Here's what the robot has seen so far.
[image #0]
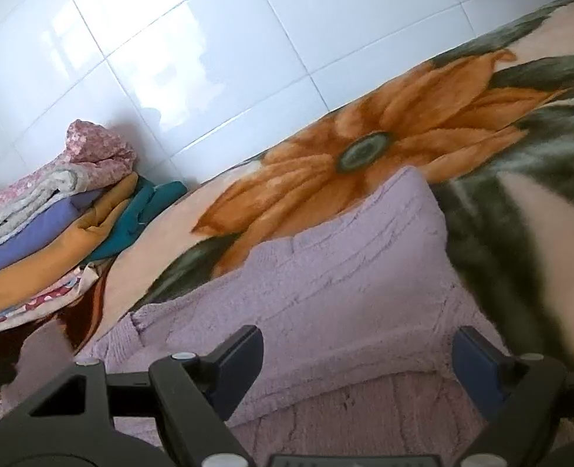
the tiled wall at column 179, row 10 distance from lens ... 74.9 cm
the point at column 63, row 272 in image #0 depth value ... 68.4 cm
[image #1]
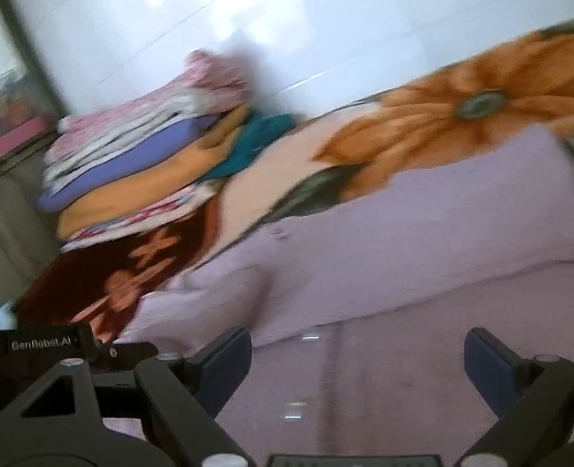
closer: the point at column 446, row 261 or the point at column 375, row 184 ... the point at column 446, row 261
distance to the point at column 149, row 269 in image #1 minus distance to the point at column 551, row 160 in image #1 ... 39.1 cm
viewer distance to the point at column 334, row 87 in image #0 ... 80.8 cm
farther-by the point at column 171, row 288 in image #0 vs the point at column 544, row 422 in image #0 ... 46.7 cm
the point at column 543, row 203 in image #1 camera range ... 26.6 cm
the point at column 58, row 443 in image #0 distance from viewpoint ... 5.9 cm
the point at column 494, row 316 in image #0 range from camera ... 16.9 cm
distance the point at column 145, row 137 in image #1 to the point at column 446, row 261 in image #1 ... 65.4 cm
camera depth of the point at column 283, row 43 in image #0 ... 77.3 cm
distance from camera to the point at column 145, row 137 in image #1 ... 77.8 cm
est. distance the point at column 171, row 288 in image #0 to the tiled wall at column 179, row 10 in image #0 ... 54.1 cm
